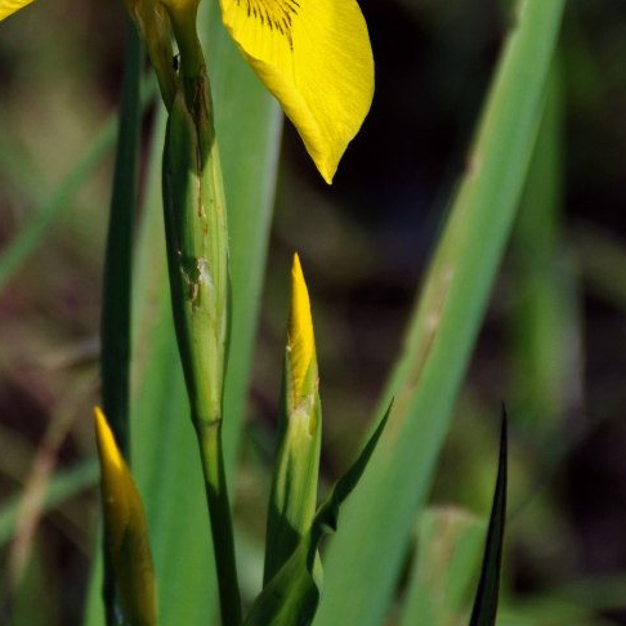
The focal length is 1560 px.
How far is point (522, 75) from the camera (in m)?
0.35
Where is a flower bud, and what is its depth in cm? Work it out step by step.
Location: (294, 434)
Edge pixels: (265, 581), (296, 254)
Size in pixels = √((296 - 265)² + (581 - 254)²) = 328 px
Real size ≈ 5.9 cm
Depth = focal length × real size / size in pixels = 1560 × 5.9 / 328 = 28.1 cm
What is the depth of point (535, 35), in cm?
35.4
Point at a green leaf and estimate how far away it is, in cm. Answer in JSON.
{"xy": [281, 622], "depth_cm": 27.2}
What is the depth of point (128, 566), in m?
0.28
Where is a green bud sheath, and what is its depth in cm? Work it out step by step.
Location: (196, 249)
Edge pixels: (199, 71), (206, 424)
Size in pixels = √((206 - 199)² + (424 - 71)²) = 353 px
Real size ≈ 6.4 cm
Depth = focal length × real size / size in pixels = 1560 × 6.4 / 353 = 28.3 cm
